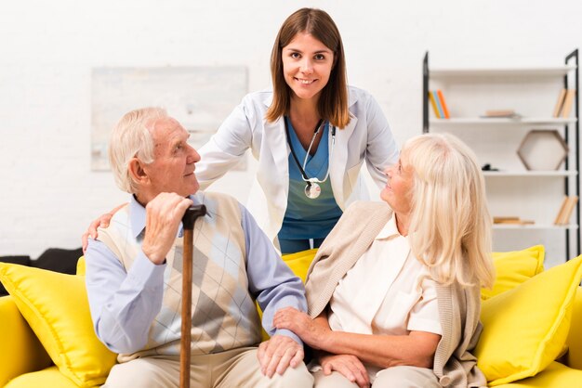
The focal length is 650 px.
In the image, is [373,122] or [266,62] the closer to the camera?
[373,122]

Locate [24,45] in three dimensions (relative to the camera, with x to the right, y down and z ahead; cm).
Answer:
(-202, -112, 489)

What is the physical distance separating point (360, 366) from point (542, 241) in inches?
137

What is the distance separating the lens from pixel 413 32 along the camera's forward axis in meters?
4.73

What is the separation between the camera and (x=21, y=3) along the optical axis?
489cm

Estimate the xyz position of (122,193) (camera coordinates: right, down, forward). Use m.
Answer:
(-1.28, 0.00, 4.89)

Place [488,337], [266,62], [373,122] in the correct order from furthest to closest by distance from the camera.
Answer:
[266,62], [373,122], [488,337]

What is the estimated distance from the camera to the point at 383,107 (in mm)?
4742

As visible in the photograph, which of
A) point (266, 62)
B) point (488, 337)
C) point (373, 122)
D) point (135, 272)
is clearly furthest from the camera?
point (266, 62)

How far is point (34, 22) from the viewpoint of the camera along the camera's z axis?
4.88 metres

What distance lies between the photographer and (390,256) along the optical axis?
1.79 metres

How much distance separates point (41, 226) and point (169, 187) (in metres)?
3.53

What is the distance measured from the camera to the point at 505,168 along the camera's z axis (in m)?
4.69

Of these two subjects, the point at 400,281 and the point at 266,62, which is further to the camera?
the point at 266,62

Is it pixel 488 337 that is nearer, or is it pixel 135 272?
pixel 135 272

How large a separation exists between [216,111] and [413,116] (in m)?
1.45

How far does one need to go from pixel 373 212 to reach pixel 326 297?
12.0 inches

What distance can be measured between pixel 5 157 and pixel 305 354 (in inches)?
154

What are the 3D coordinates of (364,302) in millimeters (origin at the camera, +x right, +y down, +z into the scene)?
(200, 293, 1745)

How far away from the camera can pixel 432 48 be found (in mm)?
4734

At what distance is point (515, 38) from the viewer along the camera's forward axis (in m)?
4.70

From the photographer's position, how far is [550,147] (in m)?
4.52

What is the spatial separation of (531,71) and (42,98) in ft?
11.8
